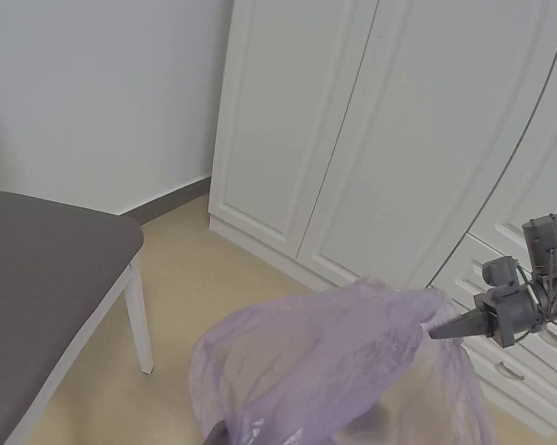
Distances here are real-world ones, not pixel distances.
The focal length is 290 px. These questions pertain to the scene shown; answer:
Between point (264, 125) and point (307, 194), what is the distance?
24.2cm

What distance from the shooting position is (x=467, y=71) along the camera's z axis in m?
0.553

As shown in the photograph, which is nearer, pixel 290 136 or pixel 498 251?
pixel 498 251

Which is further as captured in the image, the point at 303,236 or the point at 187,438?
the point at 303,236

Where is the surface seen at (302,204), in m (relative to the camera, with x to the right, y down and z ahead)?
(0.074, -0.056, 0.894)

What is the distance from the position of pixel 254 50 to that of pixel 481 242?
0.785 metres

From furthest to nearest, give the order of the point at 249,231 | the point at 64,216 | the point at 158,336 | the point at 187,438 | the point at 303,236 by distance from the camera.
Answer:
the point at 249,231 → the point at 303,236 → the point at 158,336 → the point at 187,438 → the point at 64,216

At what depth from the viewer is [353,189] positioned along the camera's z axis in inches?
31.31

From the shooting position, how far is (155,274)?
88.1cm

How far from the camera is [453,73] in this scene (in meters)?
0.571

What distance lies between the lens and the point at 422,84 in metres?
0.614

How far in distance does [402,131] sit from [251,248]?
0.659m

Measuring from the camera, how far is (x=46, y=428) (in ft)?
1.292

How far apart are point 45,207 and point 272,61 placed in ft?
2.212

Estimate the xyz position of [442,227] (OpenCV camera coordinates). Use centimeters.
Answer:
(42.3, 0.2, 70.3)

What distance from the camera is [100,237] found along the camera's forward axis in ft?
1.143

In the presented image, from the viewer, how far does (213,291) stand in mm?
887

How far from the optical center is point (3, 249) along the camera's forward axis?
0.278m

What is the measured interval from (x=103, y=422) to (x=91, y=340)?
0.236 meters

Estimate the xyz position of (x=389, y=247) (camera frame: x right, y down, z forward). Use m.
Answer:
(0.316, 0.064, 0.797)

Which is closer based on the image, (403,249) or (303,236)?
(403,249)

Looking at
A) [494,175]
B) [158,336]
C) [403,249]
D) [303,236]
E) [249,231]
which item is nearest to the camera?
[494,175]

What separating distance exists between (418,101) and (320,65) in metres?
0.256
